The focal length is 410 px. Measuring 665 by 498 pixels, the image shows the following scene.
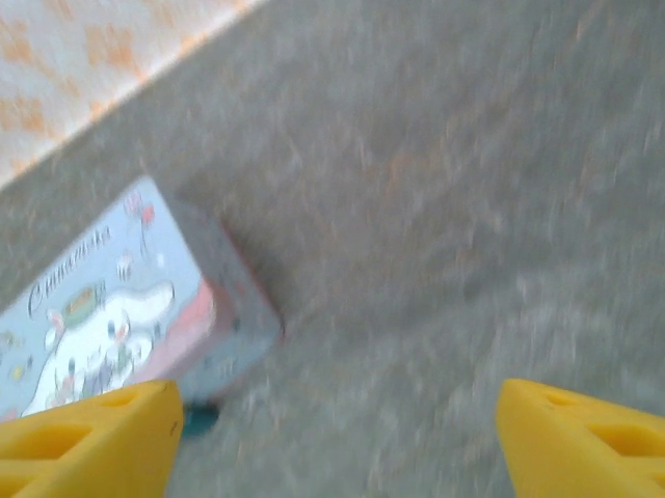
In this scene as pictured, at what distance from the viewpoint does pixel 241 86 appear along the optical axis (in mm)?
382

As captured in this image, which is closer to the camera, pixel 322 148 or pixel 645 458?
pixel 645 458

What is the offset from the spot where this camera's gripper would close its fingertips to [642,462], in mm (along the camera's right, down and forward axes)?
(45, -3, -34)

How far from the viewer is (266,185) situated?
1.071ft

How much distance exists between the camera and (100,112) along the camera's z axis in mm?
474

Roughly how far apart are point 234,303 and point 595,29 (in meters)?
0.284

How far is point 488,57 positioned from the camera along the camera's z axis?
0.283 metres

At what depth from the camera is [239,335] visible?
0.233 metres

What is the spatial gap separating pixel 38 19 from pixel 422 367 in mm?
485

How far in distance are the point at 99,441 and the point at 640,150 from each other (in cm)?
27.3

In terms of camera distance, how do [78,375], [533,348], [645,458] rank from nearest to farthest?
[645,458] < [533,348] < [78,375]

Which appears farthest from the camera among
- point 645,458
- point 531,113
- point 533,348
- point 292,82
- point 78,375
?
point 292,82

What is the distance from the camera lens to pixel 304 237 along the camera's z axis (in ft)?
0.968

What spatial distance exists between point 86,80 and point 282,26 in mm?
247

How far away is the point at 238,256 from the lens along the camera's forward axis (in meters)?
0.302

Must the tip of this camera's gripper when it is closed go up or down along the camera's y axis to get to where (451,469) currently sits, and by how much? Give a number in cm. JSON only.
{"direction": "down", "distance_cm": 8.1}

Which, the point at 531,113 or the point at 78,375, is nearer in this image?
the point at 78,375

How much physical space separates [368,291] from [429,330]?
4.6cm

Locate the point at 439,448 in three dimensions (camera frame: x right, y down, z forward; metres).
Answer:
(0.054, 0.108, 0.214)

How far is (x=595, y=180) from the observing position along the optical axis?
8.95 inches

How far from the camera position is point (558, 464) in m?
0.069

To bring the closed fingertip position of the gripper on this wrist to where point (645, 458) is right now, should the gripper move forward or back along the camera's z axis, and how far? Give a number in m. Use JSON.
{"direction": "back", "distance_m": 0.033}

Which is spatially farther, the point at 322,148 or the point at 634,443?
the point at 322,148

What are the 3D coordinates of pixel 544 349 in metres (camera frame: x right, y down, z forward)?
(0.108, 0.054, 0.210)

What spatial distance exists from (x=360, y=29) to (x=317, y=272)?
0.215 meters

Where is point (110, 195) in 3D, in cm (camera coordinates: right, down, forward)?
(-22.9, -5.1, 40.8)

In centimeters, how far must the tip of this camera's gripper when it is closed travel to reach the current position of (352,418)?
15.9
